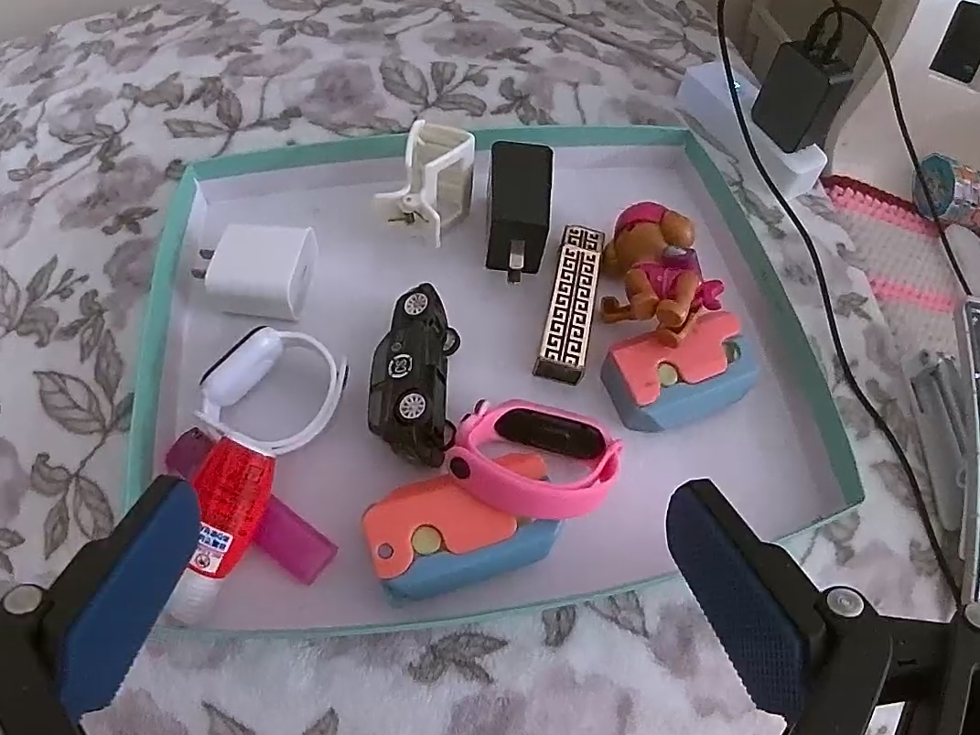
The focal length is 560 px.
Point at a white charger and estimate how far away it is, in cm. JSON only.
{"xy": [263, 267], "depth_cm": 23.7}
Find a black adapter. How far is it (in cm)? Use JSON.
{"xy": [802, 93], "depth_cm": 26.0}
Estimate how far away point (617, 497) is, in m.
0.208
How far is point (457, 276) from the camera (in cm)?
26.8
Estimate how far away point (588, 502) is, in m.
0.180
